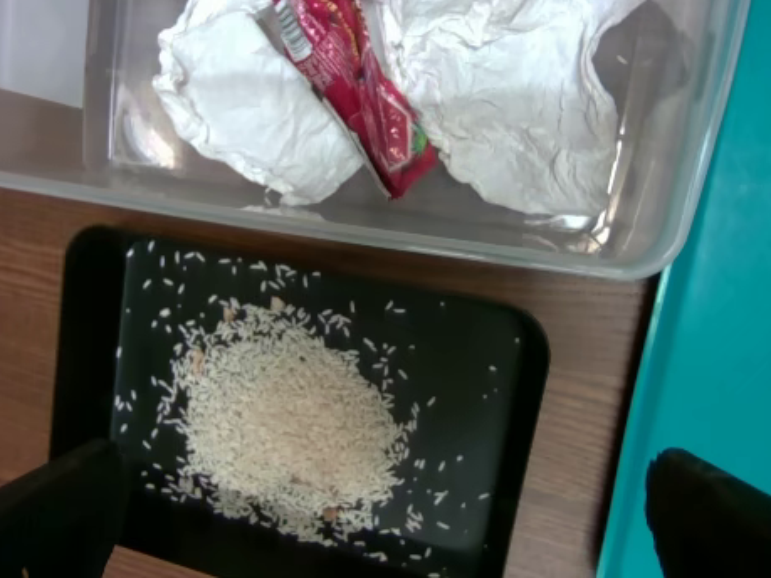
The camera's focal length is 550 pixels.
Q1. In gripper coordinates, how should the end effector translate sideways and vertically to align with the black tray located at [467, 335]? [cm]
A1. Right 4.3 centimetres / down 9.0 centimetres.

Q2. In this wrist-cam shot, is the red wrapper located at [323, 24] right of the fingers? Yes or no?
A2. No.

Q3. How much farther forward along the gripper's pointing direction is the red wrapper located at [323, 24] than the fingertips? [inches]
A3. 8.9 inches.

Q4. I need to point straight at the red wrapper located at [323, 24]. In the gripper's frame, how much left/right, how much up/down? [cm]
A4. Left 3.3 centimetres / up 6.6 centimetres.

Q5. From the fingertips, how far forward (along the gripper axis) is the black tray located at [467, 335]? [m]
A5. 0.187 metres.

